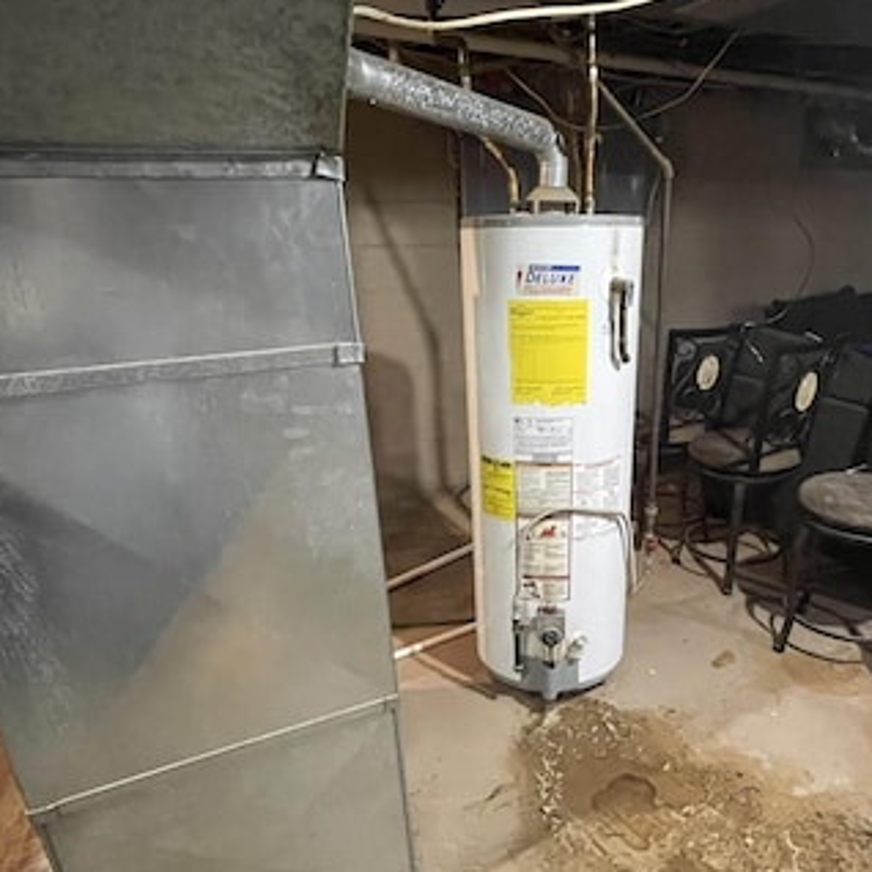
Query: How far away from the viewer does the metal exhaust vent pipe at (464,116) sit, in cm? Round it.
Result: Roughly 190 centimetres.
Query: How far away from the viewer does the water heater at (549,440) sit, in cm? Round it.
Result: Roughly 234 centimetres.
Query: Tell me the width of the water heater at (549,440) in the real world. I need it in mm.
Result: 462 millimetres wide.
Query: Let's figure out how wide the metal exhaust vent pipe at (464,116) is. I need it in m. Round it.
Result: Maybe 0.10 metres.
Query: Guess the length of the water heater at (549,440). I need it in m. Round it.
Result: Somewhere around 1.40 metres.
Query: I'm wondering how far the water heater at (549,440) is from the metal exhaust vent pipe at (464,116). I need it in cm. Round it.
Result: Roughly 86 centimetres in a straight line.
